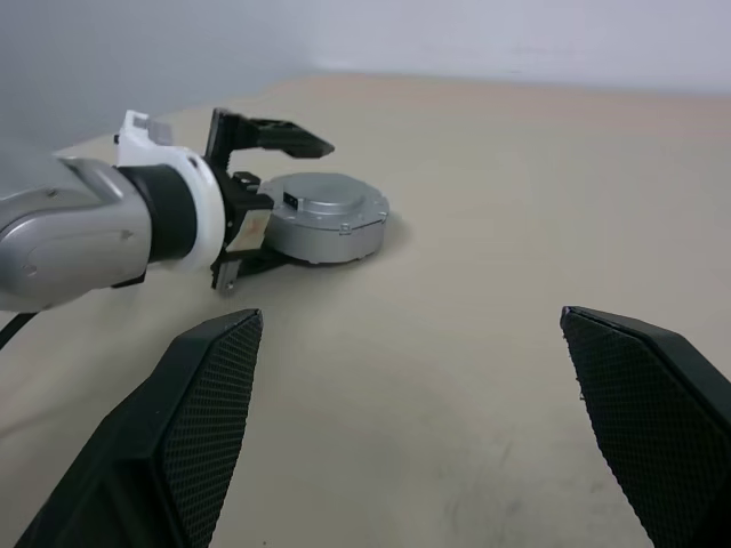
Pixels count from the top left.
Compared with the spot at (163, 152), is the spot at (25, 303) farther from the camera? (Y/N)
N

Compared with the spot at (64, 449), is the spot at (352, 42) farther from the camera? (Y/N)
Y

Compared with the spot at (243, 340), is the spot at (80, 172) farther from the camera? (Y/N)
Y

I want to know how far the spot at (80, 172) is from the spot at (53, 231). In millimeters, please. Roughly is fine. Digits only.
32

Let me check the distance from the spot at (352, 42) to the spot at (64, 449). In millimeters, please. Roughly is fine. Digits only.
705

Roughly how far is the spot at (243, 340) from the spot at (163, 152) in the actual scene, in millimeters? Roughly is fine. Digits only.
156

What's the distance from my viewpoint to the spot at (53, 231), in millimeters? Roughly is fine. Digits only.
156

